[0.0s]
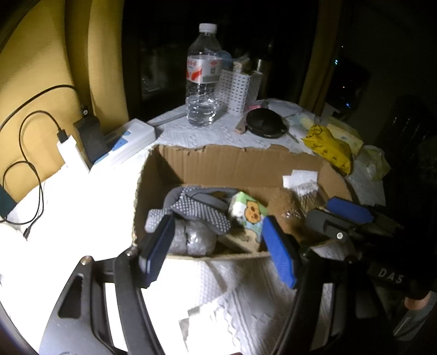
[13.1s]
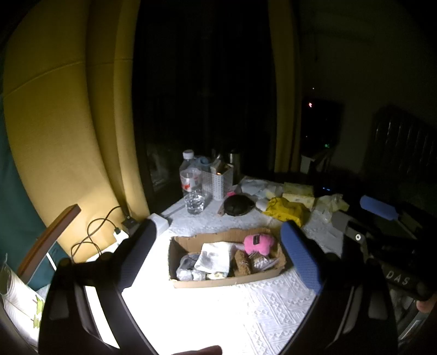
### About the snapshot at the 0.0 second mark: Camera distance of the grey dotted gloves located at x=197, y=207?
0.171 m.

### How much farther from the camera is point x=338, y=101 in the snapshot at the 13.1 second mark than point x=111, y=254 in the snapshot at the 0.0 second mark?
1.318 m.

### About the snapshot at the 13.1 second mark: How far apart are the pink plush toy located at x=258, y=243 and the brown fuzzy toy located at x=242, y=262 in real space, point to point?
0.058 m.

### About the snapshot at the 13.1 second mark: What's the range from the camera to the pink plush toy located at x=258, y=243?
0.370 m.

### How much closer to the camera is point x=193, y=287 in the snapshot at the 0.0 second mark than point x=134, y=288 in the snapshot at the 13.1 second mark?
0.169 m.

